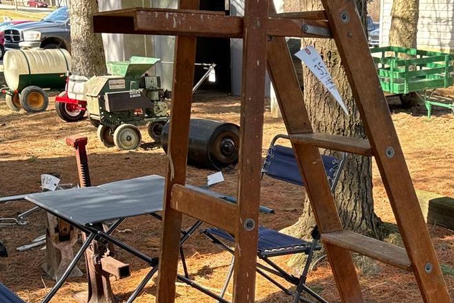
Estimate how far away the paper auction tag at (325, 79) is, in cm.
237.5
